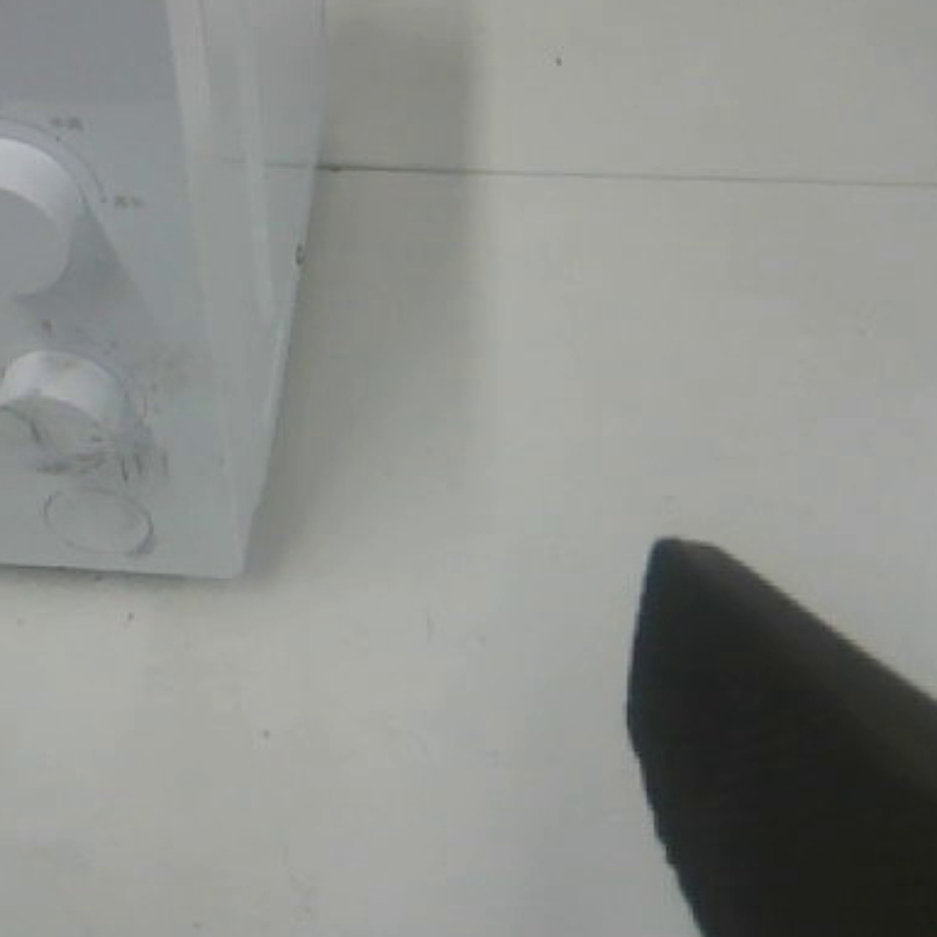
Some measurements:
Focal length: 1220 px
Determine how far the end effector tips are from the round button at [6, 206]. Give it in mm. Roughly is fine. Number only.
190
